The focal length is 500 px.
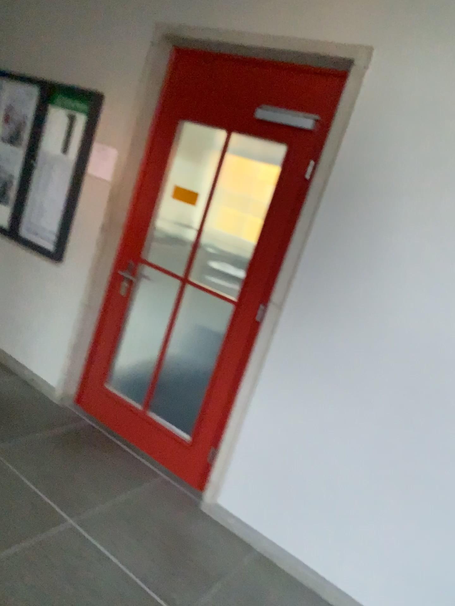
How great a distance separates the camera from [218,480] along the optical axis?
2688 mm

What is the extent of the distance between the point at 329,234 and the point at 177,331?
109 cm

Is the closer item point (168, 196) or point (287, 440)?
point (287, 440)

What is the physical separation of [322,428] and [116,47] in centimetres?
260

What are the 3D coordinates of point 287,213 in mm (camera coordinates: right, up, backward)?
(311, 434, -2576)

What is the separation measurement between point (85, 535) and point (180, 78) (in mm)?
2502

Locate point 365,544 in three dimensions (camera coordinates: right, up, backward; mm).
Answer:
(633, -1137, -2271)

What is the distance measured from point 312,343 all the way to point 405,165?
92cm

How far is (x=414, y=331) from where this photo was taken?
2.17 metres

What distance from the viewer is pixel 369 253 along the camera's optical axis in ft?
7.46

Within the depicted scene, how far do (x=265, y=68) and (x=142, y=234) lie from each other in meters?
1.21

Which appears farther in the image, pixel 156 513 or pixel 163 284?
pixel 163 284

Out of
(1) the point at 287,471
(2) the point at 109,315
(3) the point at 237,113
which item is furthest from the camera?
(2) the point at 109,315

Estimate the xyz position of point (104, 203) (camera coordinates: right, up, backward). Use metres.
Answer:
(-0.78, 0.59, -3.16)

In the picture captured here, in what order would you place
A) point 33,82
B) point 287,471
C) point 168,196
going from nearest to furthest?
point 287,471 → point 168,196 → point 33,82

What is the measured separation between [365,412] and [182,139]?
1826 millimetres

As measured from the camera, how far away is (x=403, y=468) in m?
2.19

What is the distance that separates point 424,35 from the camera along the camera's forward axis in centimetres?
215

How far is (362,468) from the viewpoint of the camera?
2.28 m

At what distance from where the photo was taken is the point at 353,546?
7.55ft

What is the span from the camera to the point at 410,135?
7.15 feet

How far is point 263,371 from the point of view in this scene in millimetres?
2551
